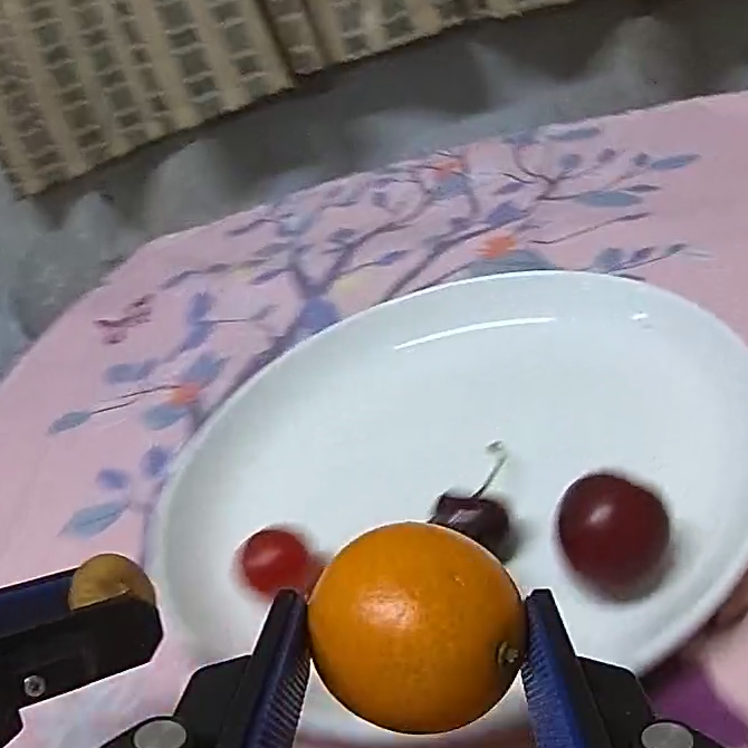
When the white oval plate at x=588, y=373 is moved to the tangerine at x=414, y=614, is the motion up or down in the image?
down
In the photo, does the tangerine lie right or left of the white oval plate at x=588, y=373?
left
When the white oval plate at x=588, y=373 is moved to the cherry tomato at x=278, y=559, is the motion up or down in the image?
down
